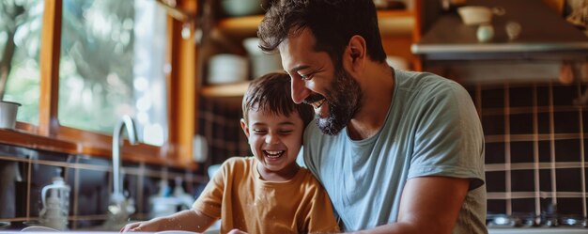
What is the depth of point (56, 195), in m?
2.033
